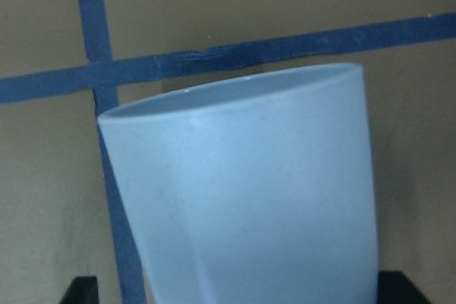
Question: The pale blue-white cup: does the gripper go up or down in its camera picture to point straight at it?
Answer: Direction: up.

